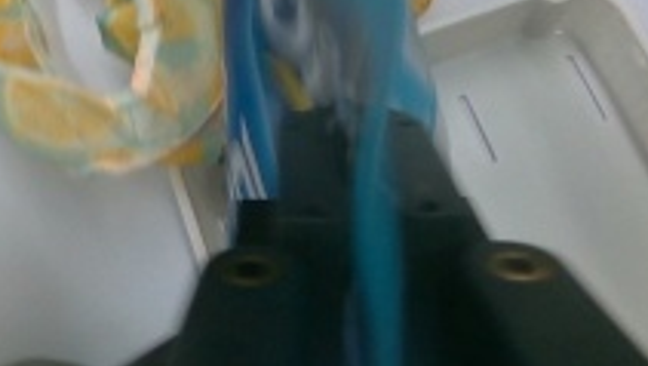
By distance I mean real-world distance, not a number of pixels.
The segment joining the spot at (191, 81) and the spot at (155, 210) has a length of 8.1 cm.
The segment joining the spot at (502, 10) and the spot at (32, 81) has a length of 20.5 cm.
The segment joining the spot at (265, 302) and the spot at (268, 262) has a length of 0.7 cm.
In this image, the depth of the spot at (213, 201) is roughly 30.8 cm.
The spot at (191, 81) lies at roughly 26.0 cm from the camera.
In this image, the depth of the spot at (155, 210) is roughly 31.4 cm.
